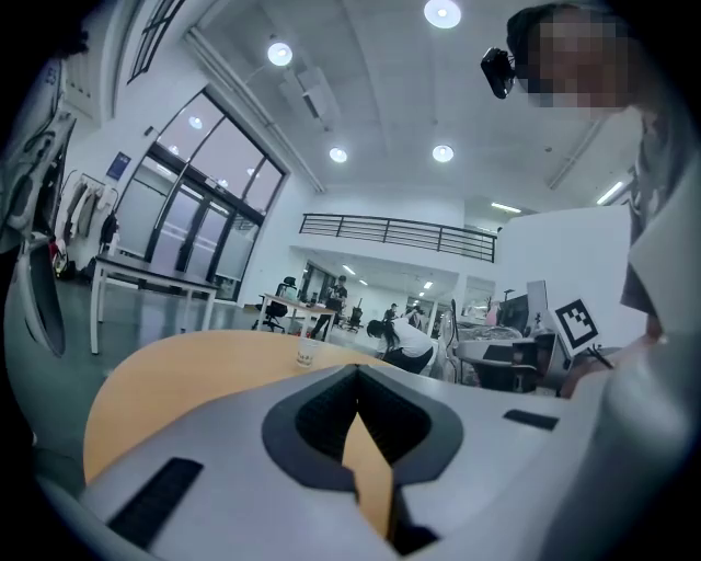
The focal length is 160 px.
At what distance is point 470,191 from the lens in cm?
415.1

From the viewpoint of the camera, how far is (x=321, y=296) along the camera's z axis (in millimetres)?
6397

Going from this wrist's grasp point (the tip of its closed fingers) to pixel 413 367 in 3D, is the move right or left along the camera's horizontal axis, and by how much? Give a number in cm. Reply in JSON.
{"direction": "right", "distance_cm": 67.5}

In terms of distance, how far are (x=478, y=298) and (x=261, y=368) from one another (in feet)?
20.49

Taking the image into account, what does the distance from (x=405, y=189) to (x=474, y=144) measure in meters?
2.36

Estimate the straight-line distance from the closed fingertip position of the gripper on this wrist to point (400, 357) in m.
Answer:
1.92

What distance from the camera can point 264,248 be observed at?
14.058 feet

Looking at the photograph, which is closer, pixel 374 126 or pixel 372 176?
pixel 374 126

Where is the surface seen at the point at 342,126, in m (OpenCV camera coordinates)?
(-0.333, -4.203, 3.559)

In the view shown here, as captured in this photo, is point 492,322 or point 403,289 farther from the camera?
point 403,289

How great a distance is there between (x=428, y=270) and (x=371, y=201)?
8.959 feet

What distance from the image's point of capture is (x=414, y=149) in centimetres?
372.7

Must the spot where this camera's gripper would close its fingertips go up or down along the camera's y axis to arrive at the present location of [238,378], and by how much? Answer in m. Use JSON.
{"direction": "down", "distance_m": 0.196}

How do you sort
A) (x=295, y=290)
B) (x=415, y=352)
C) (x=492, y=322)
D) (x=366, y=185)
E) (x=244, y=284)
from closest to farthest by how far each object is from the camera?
(x=492, y=322), (x=415, y=352), (x=295, y=290), (x=244, y=284), (x=366, y=185)

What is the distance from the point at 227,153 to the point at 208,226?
181.7 cm

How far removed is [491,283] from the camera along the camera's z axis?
3.37 metres

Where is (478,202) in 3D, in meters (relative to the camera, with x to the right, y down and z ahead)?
(3.986, -2.525, 4.333)

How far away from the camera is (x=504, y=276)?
2.87 metres

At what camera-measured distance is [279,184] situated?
4497mm

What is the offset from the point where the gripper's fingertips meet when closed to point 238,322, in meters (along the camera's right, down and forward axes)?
(-2.258, 0.771, 2.669)

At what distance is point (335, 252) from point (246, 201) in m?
2.85

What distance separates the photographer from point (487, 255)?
355.3 centimetres

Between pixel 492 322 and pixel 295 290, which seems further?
pixel 295 290

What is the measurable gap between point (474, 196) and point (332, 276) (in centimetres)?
570.5

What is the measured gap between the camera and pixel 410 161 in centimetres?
410.4

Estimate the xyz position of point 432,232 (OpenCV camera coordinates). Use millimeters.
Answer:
(2041, -1250, 4047)

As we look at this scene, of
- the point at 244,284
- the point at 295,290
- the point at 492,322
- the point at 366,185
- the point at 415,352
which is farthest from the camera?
the point at 366,185
